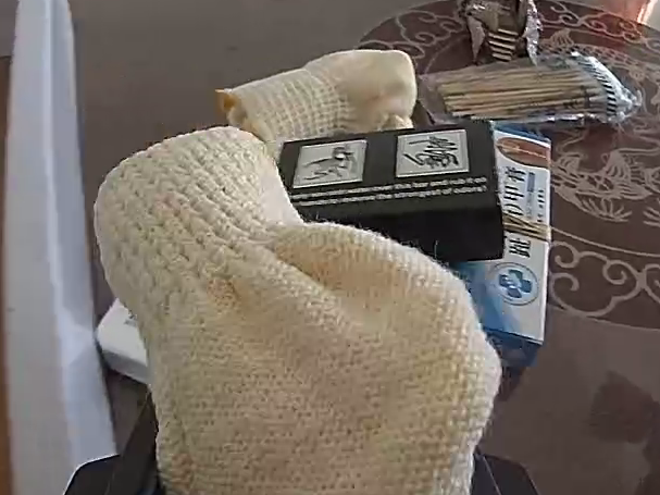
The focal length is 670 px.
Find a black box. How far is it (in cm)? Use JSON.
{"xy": [422, 188], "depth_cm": 27.6}
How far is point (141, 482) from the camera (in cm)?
9.1
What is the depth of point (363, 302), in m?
0.099
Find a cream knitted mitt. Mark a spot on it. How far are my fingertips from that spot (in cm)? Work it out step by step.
Where the fingertips would meet: pixel (291, 406), depth ≈ 13.1 cm
Cream knitted mitt: pixel (325, 370), depth ≈ 9.3 cm
Ahead = object depth - fingertip depth = 9.3 - 13.1 = -3.8 cm
Right of the fingertips ≈ 0.5 cm
Down from the fingertips ≈ -1.5 cm
Distance = √(ahead² + right² + down²) = √((-3.8)² + 0.5² + (-1.5)²) = 4.1 cm
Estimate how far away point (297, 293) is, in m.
0.100
